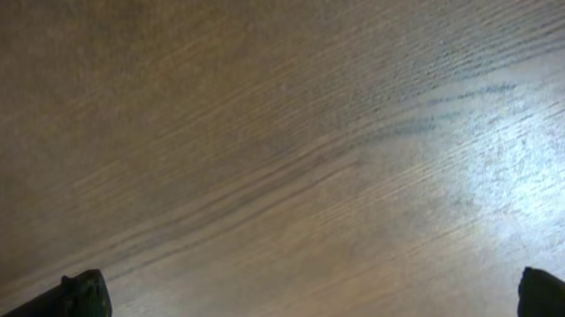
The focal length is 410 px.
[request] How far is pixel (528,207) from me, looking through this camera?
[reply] approx. 25.3cm
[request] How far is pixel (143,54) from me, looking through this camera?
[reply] approx. 21.2cm
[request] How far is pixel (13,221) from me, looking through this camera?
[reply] approx. 24.9cm
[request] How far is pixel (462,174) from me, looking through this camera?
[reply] approx. 24.3cm
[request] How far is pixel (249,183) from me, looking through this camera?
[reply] approx. 24.3cm
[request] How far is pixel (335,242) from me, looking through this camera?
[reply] approx. 26.0cm
